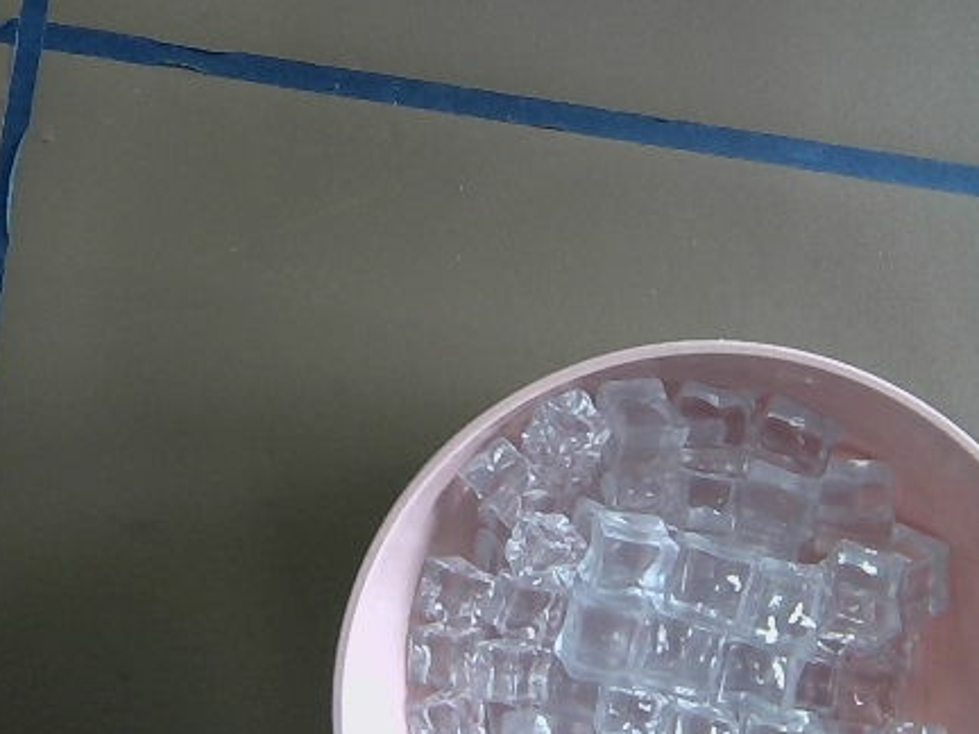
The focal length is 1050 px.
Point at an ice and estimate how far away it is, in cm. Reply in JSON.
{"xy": [447, 723], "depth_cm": 33.0}
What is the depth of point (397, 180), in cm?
37.5
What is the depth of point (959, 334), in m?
0.364
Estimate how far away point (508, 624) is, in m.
0.330
